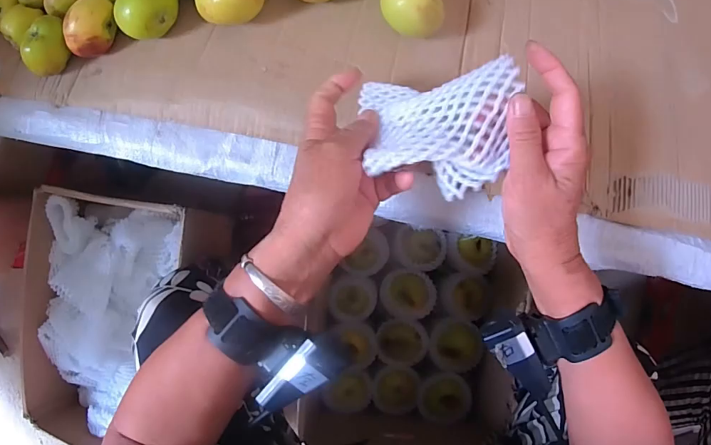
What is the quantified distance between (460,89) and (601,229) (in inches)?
7.90

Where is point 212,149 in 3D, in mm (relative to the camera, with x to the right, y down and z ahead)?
(-127, -63, 369)

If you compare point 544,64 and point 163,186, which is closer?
point 544,64

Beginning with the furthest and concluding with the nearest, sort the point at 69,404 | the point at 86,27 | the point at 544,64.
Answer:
the point at 69,404
the point at 86,27
the point at 544,64

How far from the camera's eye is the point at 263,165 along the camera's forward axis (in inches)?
14.41

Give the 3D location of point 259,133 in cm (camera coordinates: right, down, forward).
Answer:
(-8.2, -7.5, 36.3)

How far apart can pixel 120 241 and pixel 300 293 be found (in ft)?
1.314

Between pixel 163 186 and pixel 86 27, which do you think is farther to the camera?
pixel 163 186

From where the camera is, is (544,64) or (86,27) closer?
(544,64)

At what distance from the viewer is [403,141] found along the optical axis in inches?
10.29

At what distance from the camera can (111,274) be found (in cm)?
55.3

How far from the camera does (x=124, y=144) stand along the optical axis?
370 mm

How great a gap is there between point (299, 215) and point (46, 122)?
0.336 meters

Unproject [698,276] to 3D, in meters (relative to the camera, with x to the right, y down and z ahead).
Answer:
(0.351, 0.063, 0.346)

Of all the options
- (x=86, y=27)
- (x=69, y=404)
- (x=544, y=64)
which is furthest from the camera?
(x=69, y=404)

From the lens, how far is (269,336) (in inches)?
10.62

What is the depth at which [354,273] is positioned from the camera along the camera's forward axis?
26.17 inches

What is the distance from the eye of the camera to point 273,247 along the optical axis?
25.9cm

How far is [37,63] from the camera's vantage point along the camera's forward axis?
335mm

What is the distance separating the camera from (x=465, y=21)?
37.8 centimetres

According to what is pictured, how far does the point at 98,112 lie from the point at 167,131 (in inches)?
3.34

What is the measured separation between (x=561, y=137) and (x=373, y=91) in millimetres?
139

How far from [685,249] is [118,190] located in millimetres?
887
